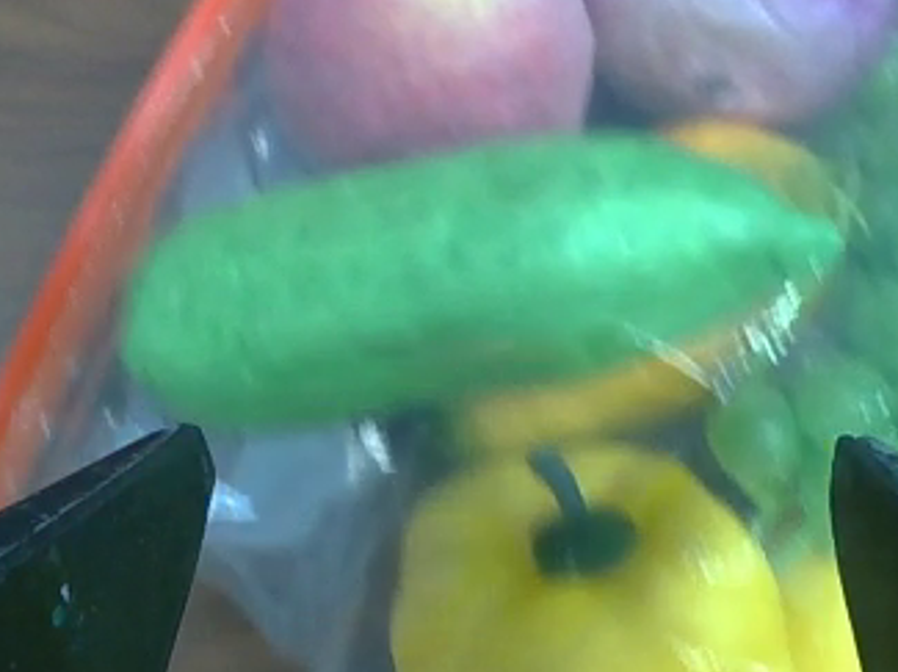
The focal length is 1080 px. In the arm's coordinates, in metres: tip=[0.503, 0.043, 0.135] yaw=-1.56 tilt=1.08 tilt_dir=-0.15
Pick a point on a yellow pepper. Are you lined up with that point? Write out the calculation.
Yellow pepper: at (592, 659)
Spot straight below the gripper: (422, 479)
Offset right in the picture: about 0.023 m
Offset up in the picture: about -0.030 m
Picture right, in the arm's axes = (cos(yaw), sin(yaw)) = (cos(-1.56), sin(-1.56)) = (0.011, -1.000)
Picture up, in the arm's axes = (-sin(yaw), cos(yaw)) = (1.000, 0.011)
Move = offset right * picture right + offset up * picture up = 0.023 * (0.011, -1.000) + (-0.030) * (1.000, 0.011) = (-0.030, -0.023) m
New position = tip + move = (0.503, 0.043) + (-0.030, -0.023) = (0.473, 0.020) m
Distance to move = sqrt((-0.030)^2 + (-0.023)^2) = 0.038 m
Lined up (within 0.02 m)? 0.038 >= 0.02, so no
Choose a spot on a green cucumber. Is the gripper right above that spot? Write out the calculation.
Green cucumber: at (548, 258)
Spot straight below the gripper: (422, 479)
Offset right in the picture: about 0.011 m
Offset up in the picture: about 0.035 m
Picture right, in the arm's axes = (cos(yaw), sin(yaw)) = (cos(-1.56), sin(-1.56)) = (0.011, -1.000)
Picture up, in the arm's axes = (-sin(yaw), cos(yaw)) = (1.000, 0.011)
Move = offset right * picture right + offset up * picture up = 0.011 * (0.011, -1.000) + 0.035 * (1.000, 0.011) = (0.035, -0.011) m
New position = tip + move = (0.503, 0.043) + (0.035, -0.011) = (0.538, 0.032) m
Distance to move = sqrt(0.035^2 + (-0.011)^2) = 0.037 m
Lined up (within 0.02 m)? 0.037 >= 0.02, so no
